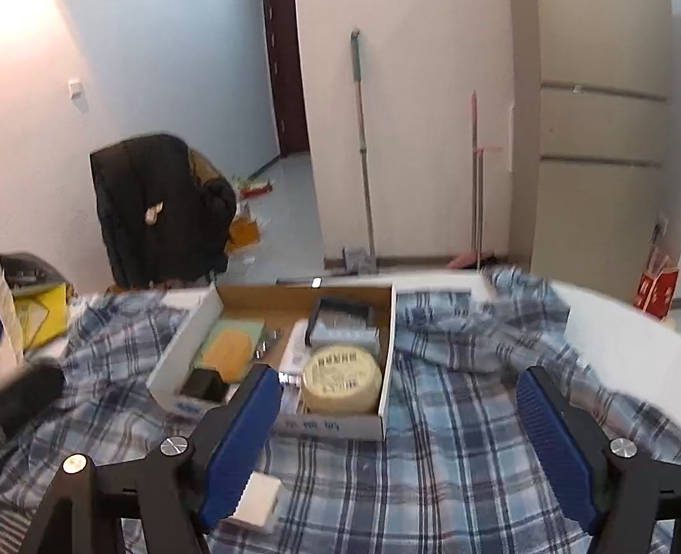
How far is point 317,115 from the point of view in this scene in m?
1.643

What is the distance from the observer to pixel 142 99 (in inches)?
83.05

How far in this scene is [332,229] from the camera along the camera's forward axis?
192.9 cm

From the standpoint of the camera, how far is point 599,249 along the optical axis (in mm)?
1190

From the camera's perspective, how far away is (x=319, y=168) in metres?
1.773

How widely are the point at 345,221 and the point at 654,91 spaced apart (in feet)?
4.936

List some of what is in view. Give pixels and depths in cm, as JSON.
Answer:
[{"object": "open cardboard box", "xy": [385, 401], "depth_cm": 29.9}, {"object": "plaid cloth", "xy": [428, 504], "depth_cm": 24.8}, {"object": "round white worktop", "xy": [673, 351], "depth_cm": 30.9}, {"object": "round tin", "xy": [341, 379], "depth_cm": 31.7}]

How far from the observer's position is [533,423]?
0.293ft

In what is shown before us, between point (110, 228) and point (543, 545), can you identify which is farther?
point (110, 228)

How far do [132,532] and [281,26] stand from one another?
4644 mm

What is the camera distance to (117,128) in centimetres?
192.8

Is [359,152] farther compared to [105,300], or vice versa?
[359,152]

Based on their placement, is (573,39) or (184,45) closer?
(573,39)

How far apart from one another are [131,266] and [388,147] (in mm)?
1298

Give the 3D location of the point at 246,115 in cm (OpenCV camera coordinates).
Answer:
(-101.7, -164.5, 360.9)

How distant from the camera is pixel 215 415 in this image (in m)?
0.089

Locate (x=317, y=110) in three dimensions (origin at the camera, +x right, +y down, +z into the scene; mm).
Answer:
(-124, -760, 1627)

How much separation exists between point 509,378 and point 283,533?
24.9cm
